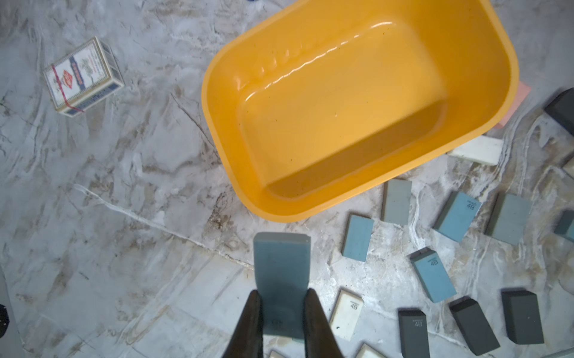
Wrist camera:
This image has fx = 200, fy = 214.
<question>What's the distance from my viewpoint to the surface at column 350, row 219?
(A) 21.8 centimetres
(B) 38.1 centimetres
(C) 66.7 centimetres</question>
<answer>A</answer>
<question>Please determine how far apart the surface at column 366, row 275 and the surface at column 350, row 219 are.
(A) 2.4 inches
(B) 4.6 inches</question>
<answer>A</answer>
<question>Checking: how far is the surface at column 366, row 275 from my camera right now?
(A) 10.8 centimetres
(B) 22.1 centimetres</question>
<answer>B</answer>
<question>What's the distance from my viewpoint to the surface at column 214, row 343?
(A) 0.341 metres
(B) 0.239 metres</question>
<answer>B</answer>
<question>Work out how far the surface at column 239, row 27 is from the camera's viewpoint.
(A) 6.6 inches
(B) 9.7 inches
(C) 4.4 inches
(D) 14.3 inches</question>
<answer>B</answer>
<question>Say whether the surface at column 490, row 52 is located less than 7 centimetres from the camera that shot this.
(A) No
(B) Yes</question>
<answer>A</answer>
